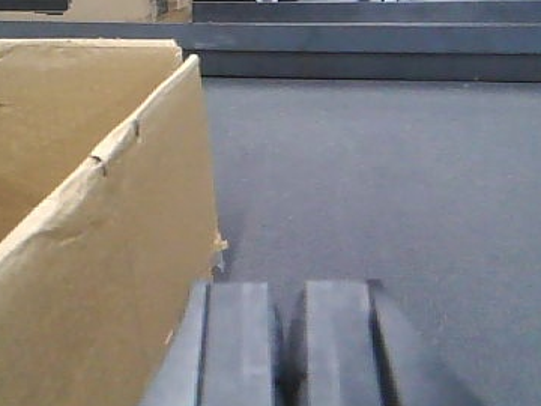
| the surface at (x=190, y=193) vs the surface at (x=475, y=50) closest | the surface at (x=190, y=193) |
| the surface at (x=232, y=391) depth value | 8.7 centimeters |
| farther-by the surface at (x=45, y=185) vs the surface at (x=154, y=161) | 15.9 centimeters |
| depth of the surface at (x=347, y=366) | 9.2 centimeters |
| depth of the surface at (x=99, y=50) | 52.5 centimeters |
